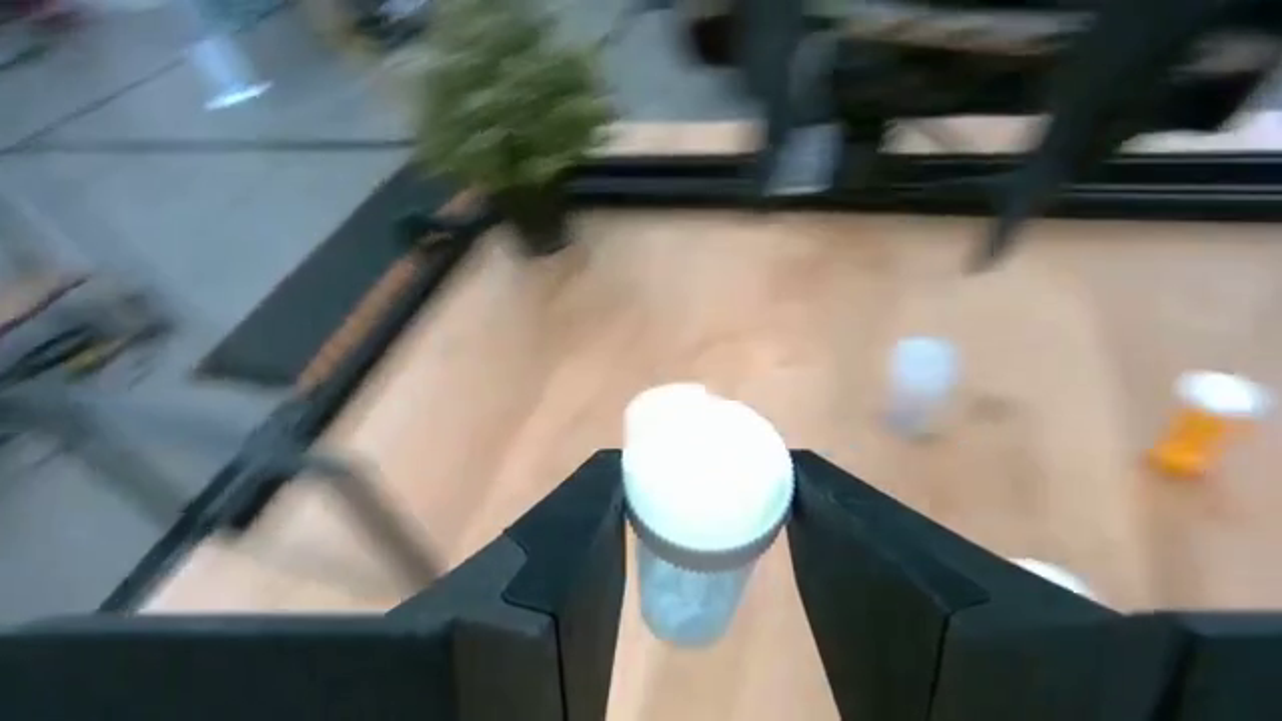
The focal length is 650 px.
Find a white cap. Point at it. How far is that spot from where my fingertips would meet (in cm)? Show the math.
Where the fingertips would meet: pixel (706, 481), depth ≈ 11.0 cm
White cap: pixel (706, 451), depth ≈ 9.6 cm
Ahead = object depth - fingertip depth = 9.6 - 11.0 = -1.4 cm
Right of the fingertips ≈ -0.1 cm
Down from the fingertips ≈ -0.7 cm
Straight-line distance = sqrt(ahead^2 + right^2 + down^2) = sqrt((-1.4)^2 + (-0.1)^2 + (-0.7)^2) = 1.6 cm
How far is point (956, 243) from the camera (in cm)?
52.7
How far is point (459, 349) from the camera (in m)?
0.544
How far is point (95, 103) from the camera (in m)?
3.956
